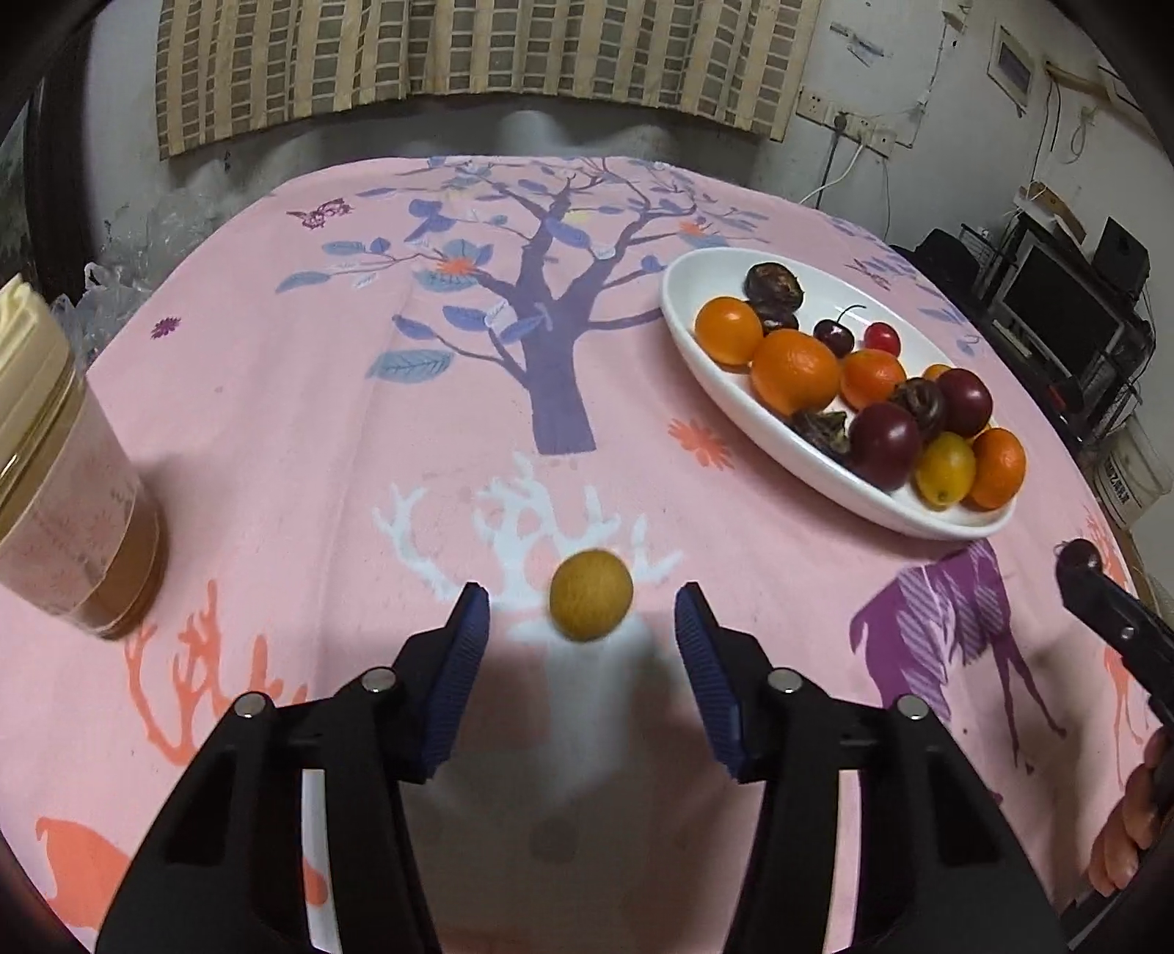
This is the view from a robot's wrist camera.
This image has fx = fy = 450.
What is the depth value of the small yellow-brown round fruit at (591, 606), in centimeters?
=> 12.6 centimeters
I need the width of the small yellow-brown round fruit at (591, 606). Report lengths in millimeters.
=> 26 millimeters
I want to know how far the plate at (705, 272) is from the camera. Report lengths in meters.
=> 0.265 meters
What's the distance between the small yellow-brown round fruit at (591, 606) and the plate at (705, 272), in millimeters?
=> 235 millimeters
